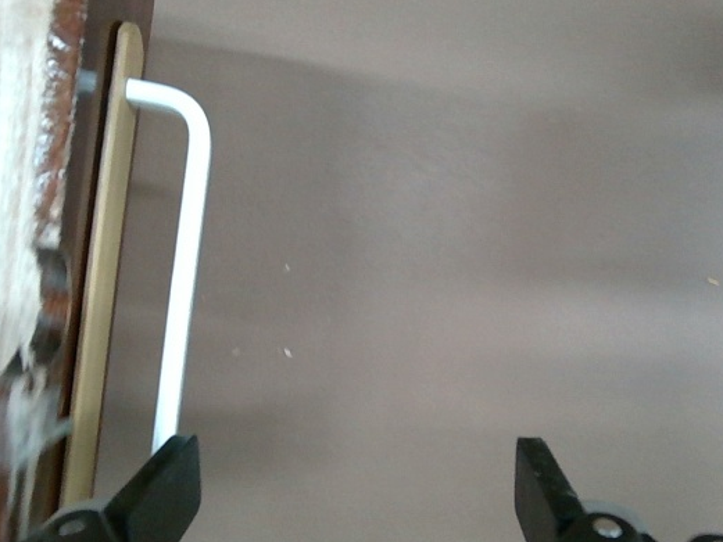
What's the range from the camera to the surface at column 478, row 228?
365 millimetres
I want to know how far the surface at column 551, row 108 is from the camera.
368 millimetres
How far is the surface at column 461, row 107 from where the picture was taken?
361 millimetres
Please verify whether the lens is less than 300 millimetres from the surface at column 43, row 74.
yep
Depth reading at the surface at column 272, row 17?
345 millimetres
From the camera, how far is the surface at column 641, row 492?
383 millimetres
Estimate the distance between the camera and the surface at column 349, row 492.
359 millimetres
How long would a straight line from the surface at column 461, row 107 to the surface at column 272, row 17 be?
136 millimetres
